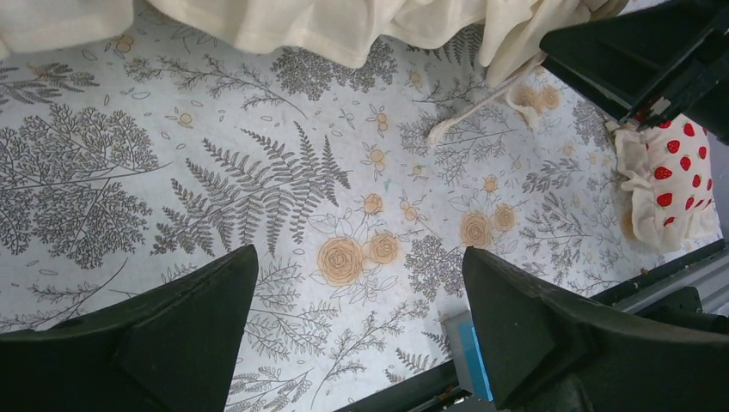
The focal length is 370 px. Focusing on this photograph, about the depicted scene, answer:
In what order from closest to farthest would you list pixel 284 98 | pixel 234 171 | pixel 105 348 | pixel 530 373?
pixel 105 348
pixel 530 373
pixel 234 171
pixel 284 98

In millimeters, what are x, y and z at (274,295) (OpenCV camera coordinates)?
(-70, 65, 280)

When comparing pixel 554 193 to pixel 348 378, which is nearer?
pixel 348 378

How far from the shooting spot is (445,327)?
1.115 feet

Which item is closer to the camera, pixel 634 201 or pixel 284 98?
pixel 284 98

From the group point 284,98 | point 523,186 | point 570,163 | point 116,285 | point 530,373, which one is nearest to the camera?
point 530,373

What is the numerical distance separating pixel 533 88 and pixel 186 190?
1.278 ft

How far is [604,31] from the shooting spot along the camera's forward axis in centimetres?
24.2

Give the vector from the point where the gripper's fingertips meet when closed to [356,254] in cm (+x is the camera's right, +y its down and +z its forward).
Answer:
(-0.6, 1.9, 16.3)

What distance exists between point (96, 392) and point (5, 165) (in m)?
0.245

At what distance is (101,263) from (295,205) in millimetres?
135

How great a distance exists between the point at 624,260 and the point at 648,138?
0.508 ft

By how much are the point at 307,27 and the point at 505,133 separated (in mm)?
272

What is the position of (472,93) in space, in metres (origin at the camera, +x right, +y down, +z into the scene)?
(0.112, -0.123, 0.391)

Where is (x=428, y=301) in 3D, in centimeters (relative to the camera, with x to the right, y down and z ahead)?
(5.7, 8.4, 33.7)

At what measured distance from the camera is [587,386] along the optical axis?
0.218 feet

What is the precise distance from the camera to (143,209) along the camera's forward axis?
9.88 inches

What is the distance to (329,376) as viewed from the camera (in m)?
0.290

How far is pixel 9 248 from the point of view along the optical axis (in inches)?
8.63

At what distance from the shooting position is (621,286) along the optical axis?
0.461m

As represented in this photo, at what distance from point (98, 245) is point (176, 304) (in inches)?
7.85

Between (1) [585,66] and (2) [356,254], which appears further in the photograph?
(2) [356,254]

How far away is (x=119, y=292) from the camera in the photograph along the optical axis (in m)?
0.239

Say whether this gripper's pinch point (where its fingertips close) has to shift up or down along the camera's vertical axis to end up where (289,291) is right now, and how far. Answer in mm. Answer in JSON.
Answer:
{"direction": "down", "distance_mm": 44}

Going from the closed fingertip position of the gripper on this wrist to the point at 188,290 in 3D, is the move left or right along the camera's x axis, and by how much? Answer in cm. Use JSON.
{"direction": "left", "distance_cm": 4.3}

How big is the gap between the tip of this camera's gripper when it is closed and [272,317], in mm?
158

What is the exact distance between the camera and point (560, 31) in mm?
254
